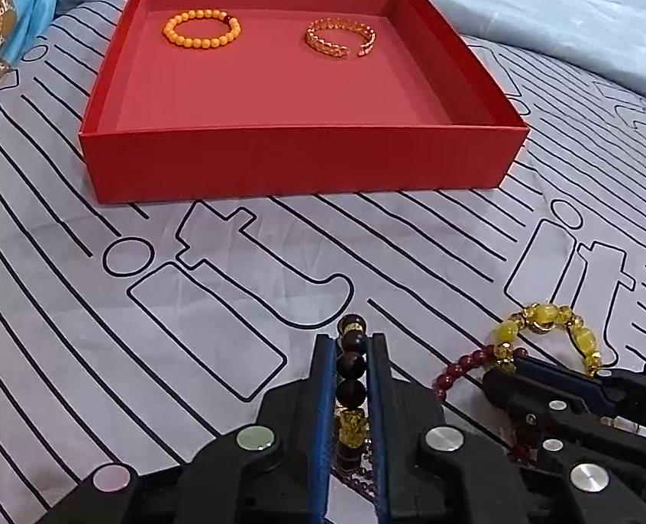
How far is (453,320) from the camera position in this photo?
0.223m

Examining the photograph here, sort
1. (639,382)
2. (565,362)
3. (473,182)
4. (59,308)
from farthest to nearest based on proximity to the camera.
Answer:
(473,182) → (565,362) → (59,308) → (639,382)

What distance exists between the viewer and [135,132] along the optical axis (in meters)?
0.197

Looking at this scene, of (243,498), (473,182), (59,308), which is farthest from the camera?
(473,182)

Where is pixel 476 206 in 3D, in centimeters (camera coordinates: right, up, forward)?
(9.2, 3.3, 27.1)

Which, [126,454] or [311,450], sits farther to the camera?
[126,454]

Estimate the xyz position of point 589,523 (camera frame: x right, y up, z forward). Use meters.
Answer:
(0.038, -0.040, 0.053)

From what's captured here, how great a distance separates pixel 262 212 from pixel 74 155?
0.402 feet

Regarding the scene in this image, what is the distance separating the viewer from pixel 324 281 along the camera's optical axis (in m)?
0.225

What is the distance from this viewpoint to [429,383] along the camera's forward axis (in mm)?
204

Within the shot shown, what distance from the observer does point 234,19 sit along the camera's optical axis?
0.354 m

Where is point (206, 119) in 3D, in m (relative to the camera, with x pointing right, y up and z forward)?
(-0.075, 0.089, 0.282)

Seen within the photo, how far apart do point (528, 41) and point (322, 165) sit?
32.7 centimetres

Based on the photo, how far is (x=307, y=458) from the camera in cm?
7.7

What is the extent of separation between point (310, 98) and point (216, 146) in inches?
4.72

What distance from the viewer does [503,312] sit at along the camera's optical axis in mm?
230

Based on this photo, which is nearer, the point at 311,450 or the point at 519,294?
the point at 311,450

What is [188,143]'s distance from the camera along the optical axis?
8.23 inches

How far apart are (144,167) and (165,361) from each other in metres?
0.094

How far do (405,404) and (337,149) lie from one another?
16.3 cm

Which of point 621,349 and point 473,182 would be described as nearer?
point 621,349

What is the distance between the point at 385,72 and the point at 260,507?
0.342 m

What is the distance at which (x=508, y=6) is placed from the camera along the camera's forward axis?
0.419 m
